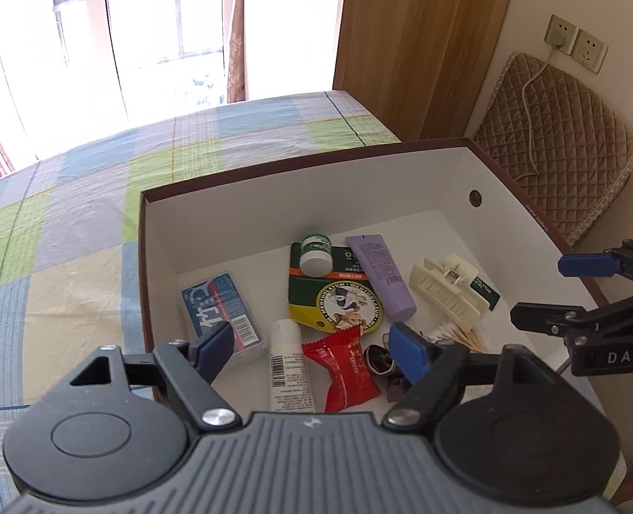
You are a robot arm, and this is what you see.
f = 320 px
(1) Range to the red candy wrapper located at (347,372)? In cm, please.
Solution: 23.4 centimetres
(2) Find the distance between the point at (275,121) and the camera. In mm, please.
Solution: 503 millimetres
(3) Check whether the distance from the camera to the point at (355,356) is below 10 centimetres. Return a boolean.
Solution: false
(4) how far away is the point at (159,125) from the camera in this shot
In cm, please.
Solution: 48.1 centimetres
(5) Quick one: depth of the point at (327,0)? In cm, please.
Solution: 48.2 centimetres
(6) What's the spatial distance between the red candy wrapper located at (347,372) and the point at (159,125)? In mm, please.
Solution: 510 millimetres
